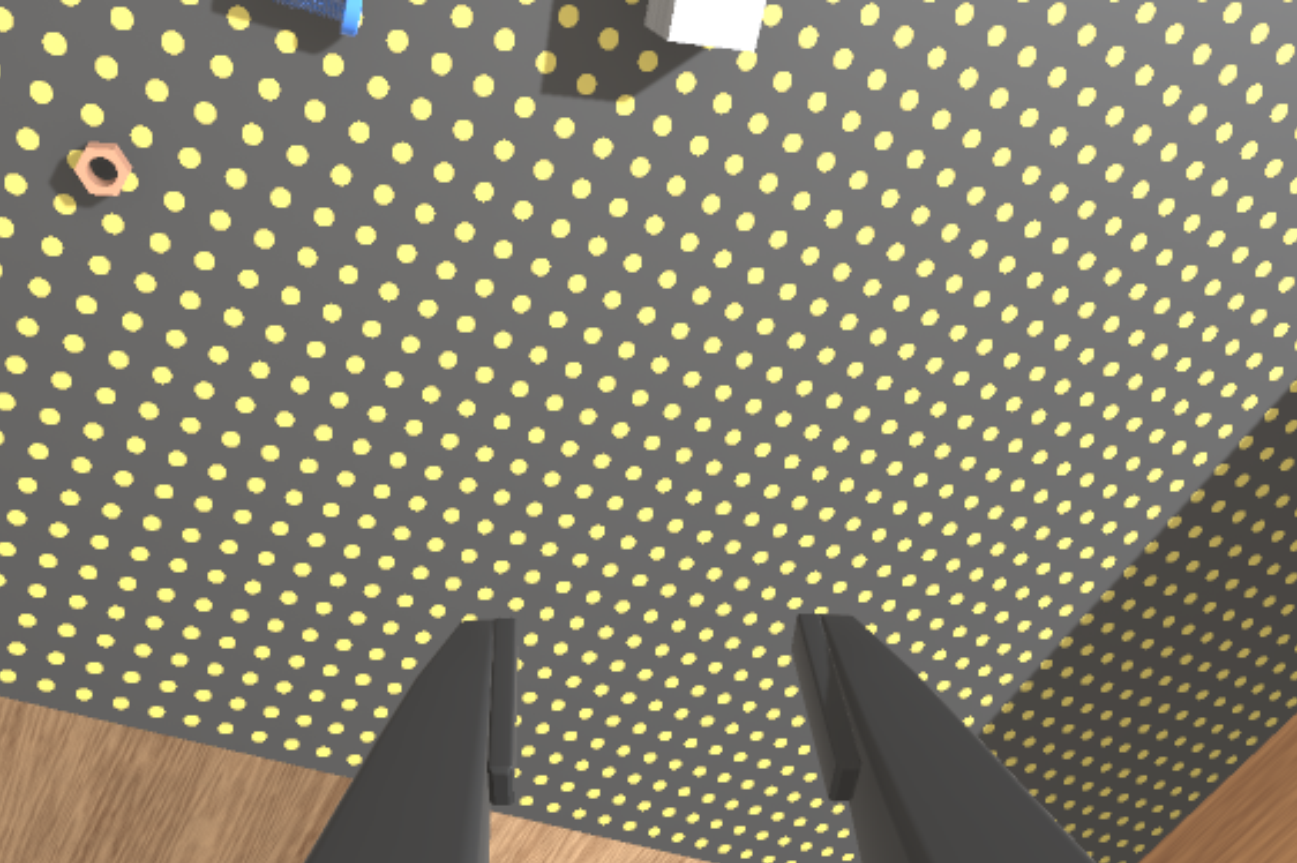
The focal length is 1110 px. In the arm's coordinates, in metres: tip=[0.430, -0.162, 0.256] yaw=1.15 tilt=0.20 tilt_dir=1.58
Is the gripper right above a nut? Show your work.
Nut: at (93, 178)
Going straight down, the gripper lands at: (419, 84)
Error right in the image ~ -0.095 m
Error up in the image ~ -0.018 m
Image right, in the arm's axes = (cos(yaw), sin(yaw)) = (cos(1.15), sin(1.15)) = (0.408, 0.913)
Image up, in the arm's axes = (-sin(yaw), cos(yaw)) = (-0.913, 0.408)
Move = error right * image right + error up * image up = -0.095 * (0.408, 0.913) + (-0.018) * (-0.913, 0.408) = (-0.022, -0.094) m
Target = tip + move = (0.430, -0.162) + (-0.022, -0.094) = (0.408, -0.256) m
Length of the move = sqrt((-0.022)**2 + (-0.094)**2) = 0.097 m
Lined up (within 0.02 m)? 0.097 >= 0.02, so no
